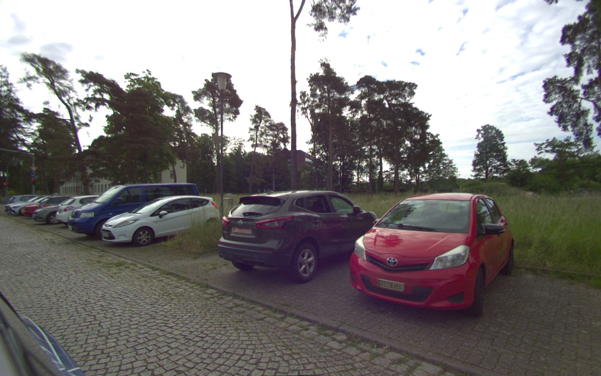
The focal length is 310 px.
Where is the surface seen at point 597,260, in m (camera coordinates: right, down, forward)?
(5.43, 1.29, 5.62)

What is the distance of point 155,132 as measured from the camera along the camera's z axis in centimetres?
3570

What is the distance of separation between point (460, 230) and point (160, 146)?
3875 centimetres

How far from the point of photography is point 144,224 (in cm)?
957

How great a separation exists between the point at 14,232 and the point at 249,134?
63385 millimetres

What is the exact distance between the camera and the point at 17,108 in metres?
57.1

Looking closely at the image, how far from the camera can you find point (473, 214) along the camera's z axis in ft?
14.1

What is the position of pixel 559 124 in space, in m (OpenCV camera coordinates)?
(30.98, -7.11, 36.66)

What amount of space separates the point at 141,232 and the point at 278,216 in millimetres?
6236

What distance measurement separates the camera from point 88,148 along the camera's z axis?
31.3 m

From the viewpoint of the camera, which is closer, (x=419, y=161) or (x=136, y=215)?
(x=136, y=215)

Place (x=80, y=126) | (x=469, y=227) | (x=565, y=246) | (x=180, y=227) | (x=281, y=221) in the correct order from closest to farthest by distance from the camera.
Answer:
(x=469, y=227)
(x=281, y=221)
(x=565, y=246)
(x=180, y=227)
(x=80, y=126)

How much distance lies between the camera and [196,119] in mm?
61847

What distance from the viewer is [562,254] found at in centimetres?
609

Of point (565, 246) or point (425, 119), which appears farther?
point (425, 119)

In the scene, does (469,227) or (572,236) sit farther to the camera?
(572,236)

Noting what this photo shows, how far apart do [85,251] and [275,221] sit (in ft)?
21.3

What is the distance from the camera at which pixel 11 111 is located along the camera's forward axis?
56.6m

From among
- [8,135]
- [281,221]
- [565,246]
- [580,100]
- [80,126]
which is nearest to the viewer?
[281,221]

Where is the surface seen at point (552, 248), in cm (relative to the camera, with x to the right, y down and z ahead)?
(514, 120, 624)

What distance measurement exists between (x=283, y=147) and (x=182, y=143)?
2383cm

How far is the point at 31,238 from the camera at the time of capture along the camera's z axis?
10708mm

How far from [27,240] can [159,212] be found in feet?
15.1
